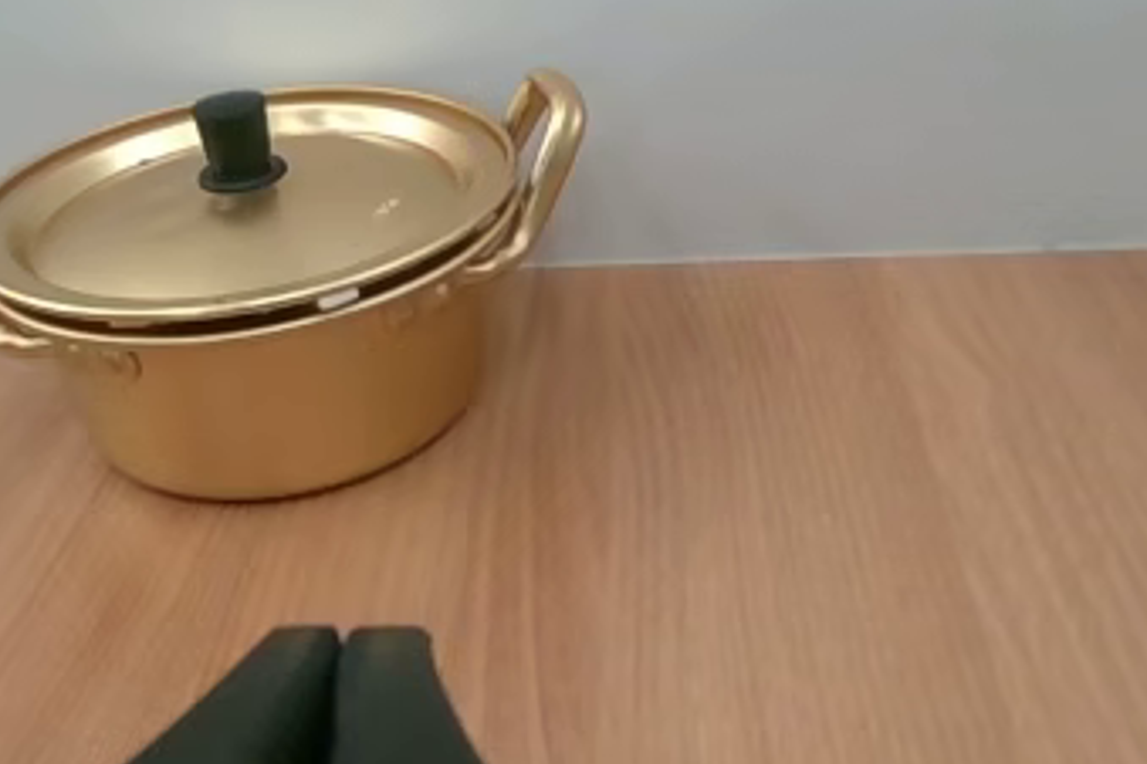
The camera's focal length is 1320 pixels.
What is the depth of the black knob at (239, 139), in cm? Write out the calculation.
Physical size: about 3.0 cm
Opposite edges: (234, 91), (245, 192)
Size in pixels = sqrt((245 - 234)^2 + (192 - 91)^2) = 102 px
Depth = focal length * physical size / size in pixels = 1320 * 3.0 / 102 = 38.8 cm
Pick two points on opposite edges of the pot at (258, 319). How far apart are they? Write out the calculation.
Physical size: about 11.7 cm
Opposite edges: (224, 97), (255, 499)
Size in pixels = sqrt((255 - 224)^2 + (499 - 97)^2) = 403 px
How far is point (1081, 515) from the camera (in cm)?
34.5
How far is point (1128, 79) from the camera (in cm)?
44.2
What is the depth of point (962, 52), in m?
0.443
